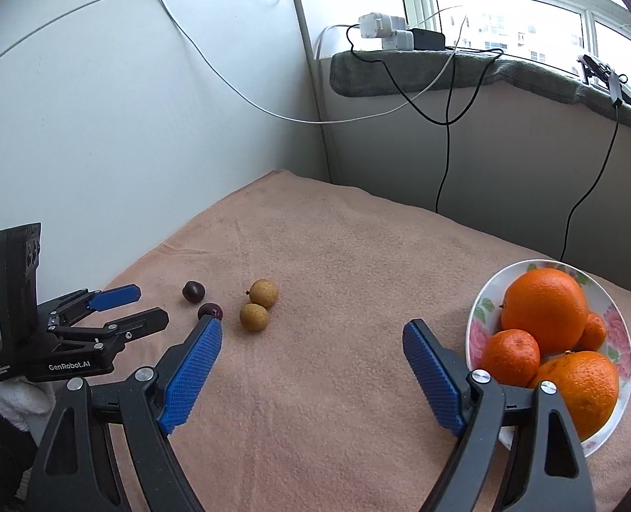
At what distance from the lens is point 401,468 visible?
0.124m

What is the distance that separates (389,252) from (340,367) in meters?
0.131

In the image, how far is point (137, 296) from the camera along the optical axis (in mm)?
231

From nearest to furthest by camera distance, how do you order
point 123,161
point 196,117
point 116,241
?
point 123,161 → point 116,241 → point 196,117

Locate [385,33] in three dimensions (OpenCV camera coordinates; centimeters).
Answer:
(11.9, -37.0, 31.9)

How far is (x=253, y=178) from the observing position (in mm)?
441

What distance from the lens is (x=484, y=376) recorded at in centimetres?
6.9

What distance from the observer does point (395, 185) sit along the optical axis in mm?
474

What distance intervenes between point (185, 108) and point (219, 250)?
21.0 cm

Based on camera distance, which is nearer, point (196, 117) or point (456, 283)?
point (456, 283)

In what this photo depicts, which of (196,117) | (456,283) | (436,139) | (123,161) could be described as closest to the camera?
(456,283)

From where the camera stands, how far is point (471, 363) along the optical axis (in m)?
0.139

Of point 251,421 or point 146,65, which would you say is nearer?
point 251,421

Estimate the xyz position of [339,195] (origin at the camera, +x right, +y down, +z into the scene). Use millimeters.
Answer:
(34, -85, 365)

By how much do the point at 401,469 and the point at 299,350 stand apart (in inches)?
4.89

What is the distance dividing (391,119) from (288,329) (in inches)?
14.65

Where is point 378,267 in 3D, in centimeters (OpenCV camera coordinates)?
(6.2, 1.1, 25.8)

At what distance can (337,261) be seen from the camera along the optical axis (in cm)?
27.5

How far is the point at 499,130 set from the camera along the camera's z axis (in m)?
0.279

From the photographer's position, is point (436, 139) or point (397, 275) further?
point (436, 139)

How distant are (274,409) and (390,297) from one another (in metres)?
0.137

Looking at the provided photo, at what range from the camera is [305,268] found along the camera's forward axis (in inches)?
10.90

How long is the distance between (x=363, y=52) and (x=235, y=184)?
32.1cm
